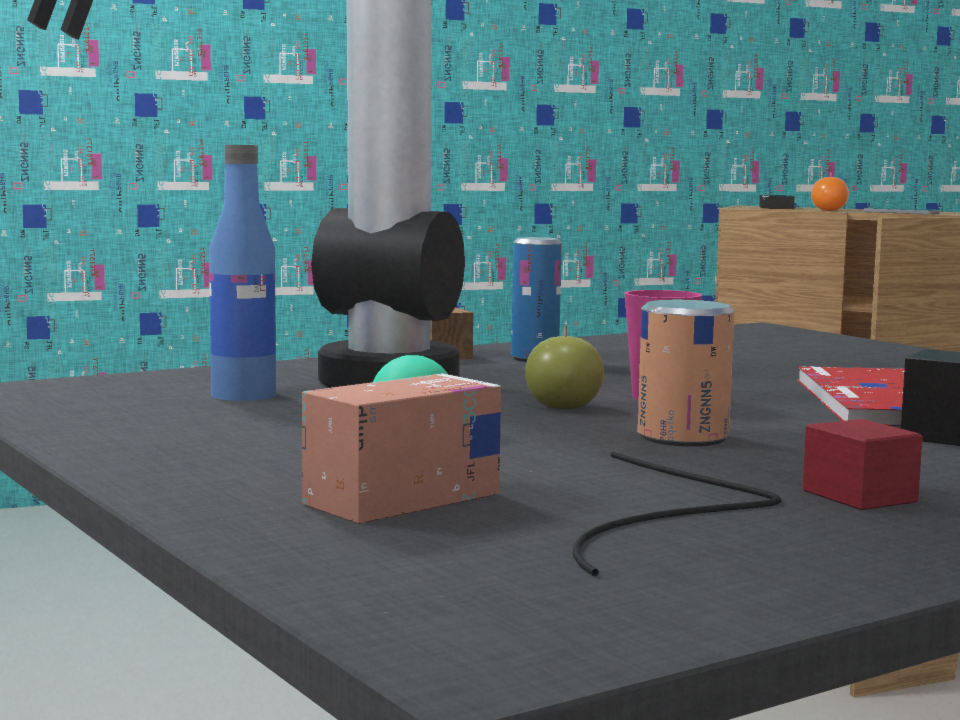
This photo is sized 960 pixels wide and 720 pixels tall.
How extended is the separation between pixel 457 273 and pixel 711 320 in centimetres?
35.7

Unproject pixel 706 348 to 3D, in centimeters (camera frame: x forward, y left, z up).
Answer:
(109.1, -17.8, 0.9)

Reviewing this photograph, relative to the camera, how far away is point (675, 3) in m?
4.889

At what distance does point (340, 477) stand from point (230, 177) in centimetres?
47.2

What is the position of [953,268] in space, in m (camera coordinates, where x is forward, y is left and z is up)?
(2.826, -0.962, 0.186)

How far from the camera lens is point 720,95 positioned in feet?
16.443

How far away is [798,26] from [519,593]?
15.430ft

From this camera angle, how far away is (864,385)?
4.324 ft

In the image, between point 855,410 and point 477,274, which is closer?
point 855,410

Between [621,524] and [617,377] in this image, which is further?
[617,377]

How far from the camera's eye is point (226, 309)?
1260mm

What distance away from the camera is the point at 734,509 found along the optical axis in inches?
35.87

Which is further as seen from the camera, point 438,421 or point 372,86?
point 372,86

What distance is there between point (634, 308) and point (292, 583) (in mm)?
614

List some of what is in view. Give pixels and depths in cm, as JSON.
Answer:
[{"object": "block", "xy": [862, 463], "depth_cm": 91.1}]

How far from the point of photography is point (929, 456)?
3.553 feet

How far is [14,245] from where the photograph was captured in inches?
163.89

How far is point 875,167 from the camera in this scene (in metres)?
5.317
